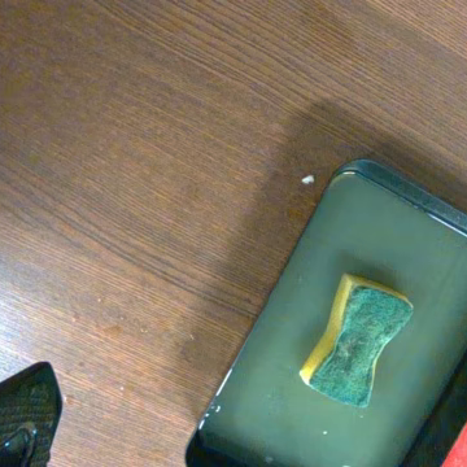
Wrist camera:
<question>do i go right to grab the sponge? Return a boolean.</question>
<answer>True</answer>
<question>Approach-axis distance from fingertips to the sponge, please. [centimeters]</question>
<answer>19.2 cm more.</answer>
